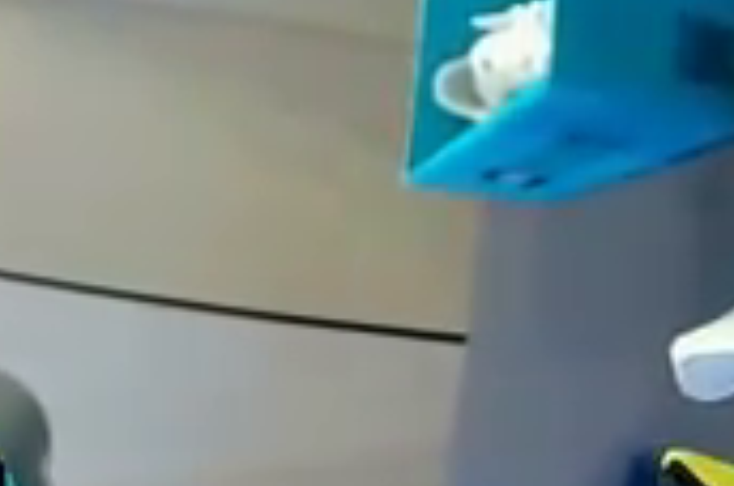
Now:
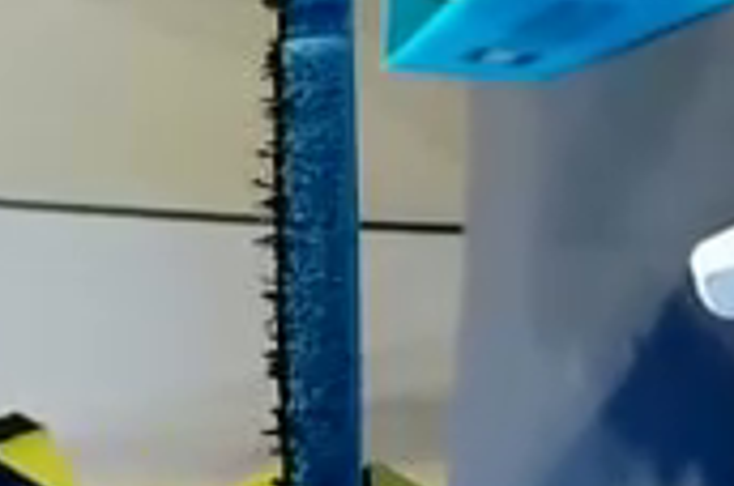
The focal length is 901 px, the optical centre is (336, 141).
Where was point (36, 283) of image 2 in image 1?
[40, 357]
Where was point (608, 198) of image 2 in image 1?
[605, 312]
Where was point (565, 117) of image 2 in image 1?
[570, 236]
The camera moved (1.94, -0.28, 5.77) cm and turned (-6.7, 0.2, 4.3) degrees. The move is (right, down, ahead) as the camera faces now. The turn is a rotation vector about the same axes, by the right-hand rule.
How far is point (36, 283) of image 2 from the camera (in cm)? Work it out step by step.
Match in image 1: (40, 357)
Lens distortion: too large to triangulate
Depth by eye ≈ 171.8 cm
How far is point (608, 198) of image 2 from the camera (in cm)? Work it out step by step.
Match in image 1: (605, 312)
Lens distortion: too large to triangulate
Depth by eye ≈ 62.5 cm
